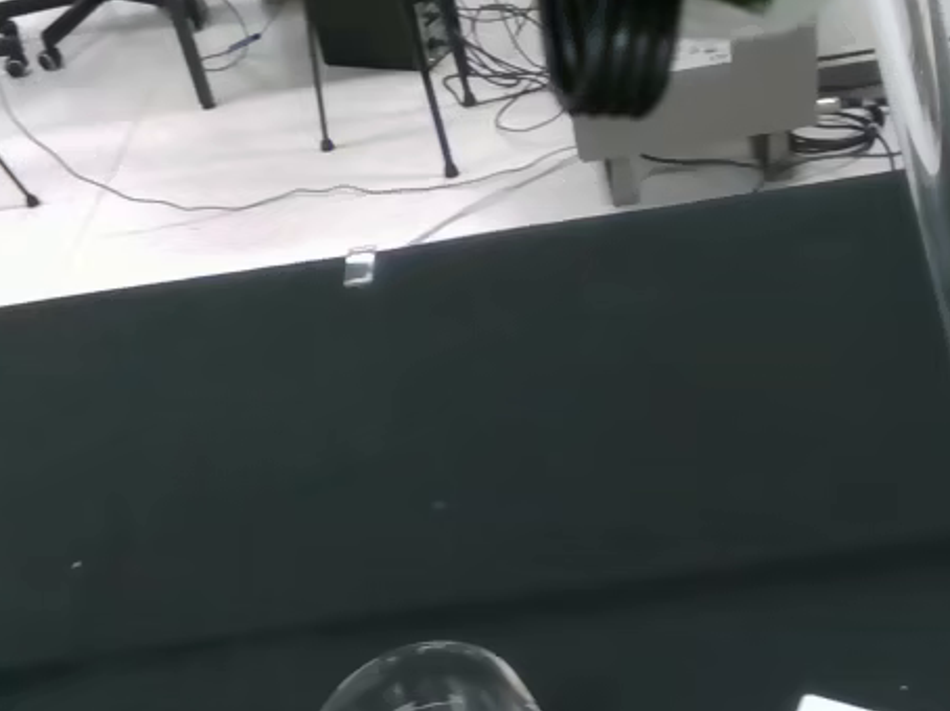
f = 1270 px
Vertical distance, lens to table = 41.1 cm
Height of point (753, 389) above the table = 0.0 cm
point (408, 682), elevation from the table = 8.6 cm
